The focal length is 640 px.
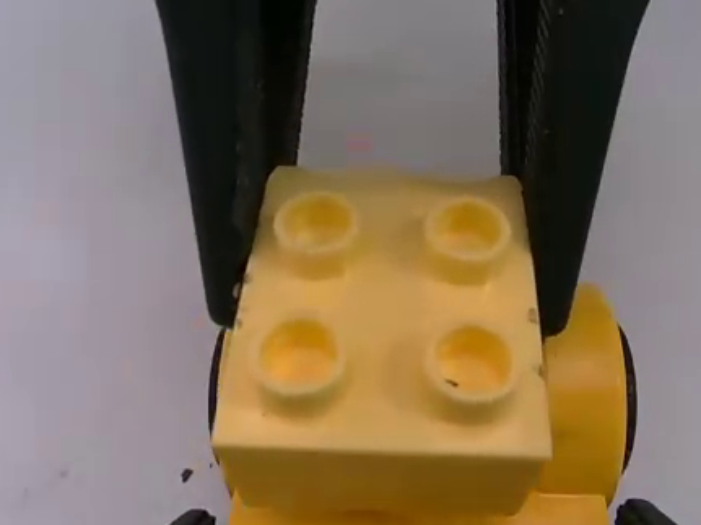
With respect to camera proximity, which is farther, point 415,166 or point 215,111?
point 415,166

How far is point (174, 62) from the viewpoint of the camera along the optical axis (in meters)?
0.07

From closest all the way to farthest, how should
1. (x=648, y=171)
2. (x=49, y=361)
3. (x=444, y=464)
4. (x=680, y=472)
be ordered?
(x=444, y=464) → (x=680, y=472) → (x=49, y=361) → (x=648, y=171)

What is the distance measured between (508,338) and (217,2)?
0.05m

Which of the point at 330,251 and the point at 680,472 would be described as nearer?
the point at 330,251

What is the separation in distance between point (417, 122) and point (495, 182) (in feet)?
0.29

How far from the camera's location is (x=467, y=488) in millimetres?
67

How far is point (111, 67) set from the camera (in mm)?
187

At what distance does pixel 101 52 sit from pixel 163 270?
0.282ft

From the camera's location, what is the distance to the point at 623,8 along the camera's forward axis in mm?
64

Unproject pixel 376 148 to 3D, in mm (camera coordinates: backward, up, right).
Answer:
(-159, 28, 7)

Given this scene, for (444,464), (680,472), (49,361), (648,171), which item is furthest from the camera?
(648,171)

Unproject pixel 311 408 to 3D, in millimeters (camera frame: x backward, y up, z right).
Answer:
(-64, -15, -4)

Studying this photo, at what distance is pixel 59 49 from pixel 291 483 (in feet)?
0.55

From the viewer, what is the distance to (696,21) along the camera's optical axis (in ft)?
0.61

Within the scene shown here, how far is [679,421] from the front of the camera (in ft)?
0.35

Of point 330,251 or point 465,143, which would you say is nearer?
point 330,251

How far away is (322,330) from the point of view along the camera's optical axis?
6.7cm

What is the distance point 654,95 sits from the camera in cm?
16.6

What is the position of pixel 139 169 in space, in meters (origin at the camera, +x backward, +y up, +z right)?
(-0.160, 0.022, -0.050)

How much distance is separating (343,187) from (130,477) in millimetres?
66

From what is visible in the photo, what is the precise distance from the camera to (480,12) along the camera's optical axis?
0.20 metres
